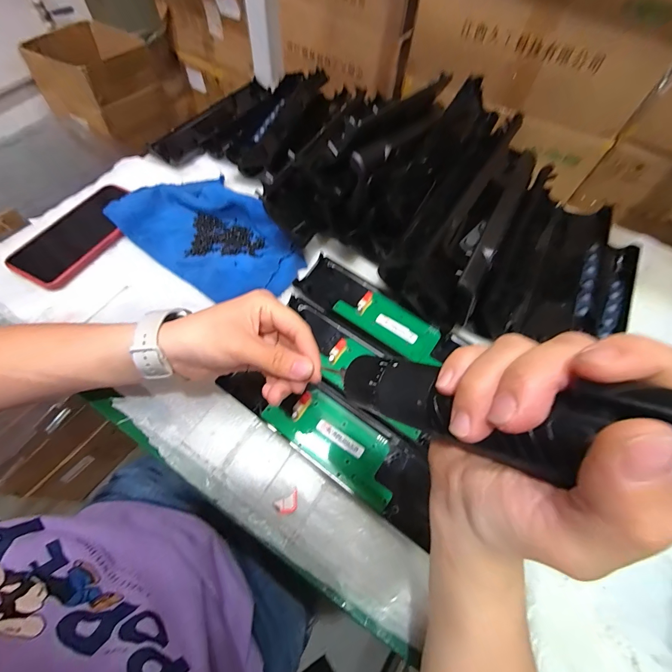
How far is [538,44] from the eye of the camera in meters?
0.736

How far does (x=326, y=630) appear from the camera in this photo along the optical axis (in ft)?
2.893

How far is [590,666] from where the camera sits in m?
0.252

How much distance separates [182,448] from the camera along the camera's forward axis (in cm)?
31.5

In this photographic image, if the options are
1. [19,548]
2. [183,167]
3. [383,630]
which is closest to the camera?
[19,548]

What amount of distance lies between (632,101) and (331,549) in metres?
1.051

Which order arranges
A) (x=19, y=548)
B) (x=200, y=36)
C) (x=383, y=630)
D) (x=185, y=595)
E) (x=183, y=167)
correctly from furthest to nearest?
(x=200, y=36) → (x=183, y=167) → (x=185, y=595) → (x=383, y=630) → (x=19, y=548)

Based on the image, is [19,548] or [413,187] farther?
[413,187]

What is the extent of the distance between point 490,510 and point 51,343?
0.334 meters

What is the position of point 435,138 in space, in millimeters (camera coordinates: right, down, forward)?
(122, -241, 408)

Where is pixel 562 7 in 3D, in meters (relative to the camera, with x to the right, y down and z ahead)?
(0.459, -0.665, 0.676)

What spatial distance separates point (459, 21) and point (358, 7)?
1.486ft

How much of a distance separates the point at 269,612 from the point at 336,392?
0.267 meters

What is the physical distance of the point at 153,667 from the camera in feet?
0.669

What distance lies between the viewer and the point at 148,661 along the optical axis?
204mm

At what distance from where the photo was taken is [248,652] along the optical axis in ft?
1.081

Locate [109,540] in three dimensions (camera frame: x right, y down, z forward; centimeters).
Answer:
(-19.3, 17.4, 28.4)

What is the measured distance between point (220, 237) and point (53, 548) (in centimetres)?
34.2

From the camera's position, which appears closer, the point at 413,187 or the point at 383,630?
the point at 383,630

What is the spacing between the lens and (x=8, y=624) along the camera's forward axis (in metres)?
0.192

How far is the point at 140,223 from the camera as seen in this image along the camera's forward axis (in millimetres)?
425

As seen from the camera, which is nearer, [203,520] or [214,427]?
[214,427]

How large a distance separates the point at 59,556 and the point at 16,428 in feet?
1.743
